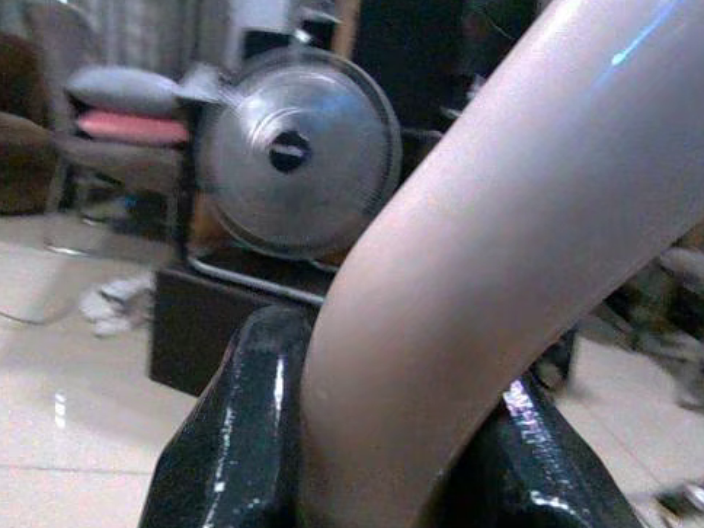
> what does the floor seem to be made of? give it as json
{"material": "tile"}
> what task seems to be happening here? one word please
grasping
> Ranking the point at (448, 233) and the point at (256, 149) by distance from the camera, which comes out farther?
point at (256, 149)
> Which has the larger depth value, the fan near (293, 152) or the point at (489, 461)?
fan near (293, 152)
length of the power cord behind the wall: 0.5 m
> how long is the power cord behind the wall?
the power cord behind the wall is 0.5 m long.
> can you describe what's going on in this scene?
a smooth, pale curved object fills the front of the view, between two shiny black gripper fingers. behind it there's a round metal fan by a dark box, and a chair with cushions stacked on it to the left. the floor is pale, glossy tile and the picture is a bit blurry.
